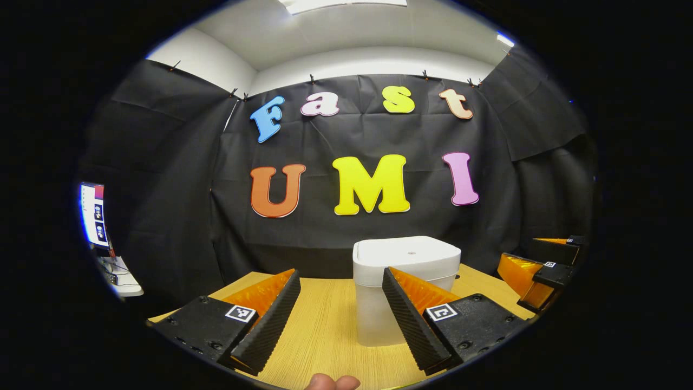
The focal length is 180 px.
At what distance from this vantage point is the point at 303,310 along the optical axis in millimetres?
428

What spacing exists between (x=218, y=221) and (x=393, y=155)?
967 mm

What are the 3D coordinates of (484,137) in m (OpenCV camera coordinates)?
(0.762, -0.377, 0.657)

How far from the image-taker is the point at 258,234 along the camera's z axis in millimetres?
747

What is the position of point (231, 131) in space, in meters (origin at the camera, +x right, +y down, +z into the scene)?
(-0.685, -0.454, 0.810)

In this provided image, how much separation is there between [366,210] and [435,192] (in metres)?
0.344

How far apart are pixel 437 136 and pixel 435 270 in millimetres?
804

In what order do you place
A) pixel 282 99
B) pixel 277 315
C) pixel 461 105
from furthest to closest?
1. pixel 282 99
2. pixel 461 105
3. pixel 277 315

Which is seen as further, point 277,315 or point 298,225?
point 298,225

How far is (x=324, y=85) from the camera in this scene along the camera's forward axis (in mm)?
866

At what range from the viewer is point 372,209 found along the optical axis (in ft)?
2.503

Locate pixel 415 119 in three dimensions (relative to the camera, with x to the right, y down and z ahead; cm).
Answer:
(38.0, -47.5, 78.6)

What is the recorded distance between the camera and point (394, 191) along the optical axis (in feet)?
2.509

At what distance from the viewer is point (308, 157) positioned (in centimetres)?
82.1

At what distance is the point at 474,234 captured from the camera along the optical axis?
0.675 metres

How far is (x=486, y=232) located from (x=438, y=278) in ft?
2.395

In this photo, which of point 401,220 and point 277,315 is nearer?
point 277,315

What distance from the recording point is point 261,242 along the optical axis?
2.428 ft

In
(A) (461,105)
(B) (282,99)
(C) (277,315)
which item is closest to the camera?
(C) (277,315)

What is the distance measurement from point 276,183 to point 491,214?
3.673 feet

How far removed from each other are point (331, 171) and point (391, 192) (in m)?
0.299

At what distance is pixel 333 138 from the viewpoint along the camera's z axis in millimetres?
816
